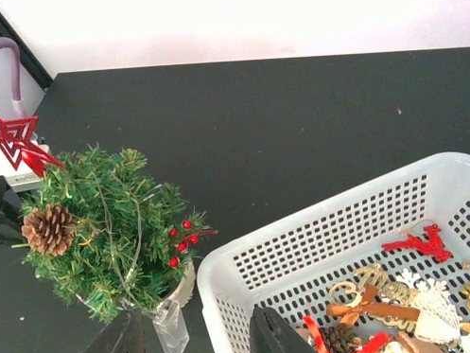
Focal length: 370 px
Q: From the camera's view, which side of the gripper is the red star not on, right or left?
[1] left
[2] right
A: 2
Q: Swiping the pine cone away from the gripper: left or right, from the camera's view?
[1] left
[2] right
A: 1
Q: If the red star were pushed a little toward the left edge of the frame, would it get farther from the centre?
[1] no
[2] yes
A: 2
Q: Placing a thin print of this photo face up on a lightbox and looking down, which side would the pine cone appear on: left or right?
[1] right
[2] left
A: 2
